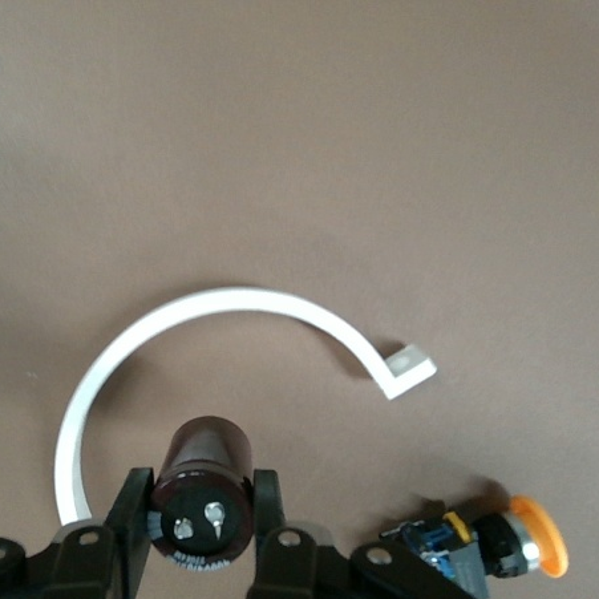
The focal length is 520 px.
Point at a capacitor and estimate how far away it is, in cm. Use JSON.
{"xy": [201, 501], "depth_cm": 14.0}
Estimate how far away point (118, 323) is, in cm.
23.2
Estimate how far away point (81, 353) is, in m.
0.232
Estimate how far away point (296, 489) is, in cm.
25.2
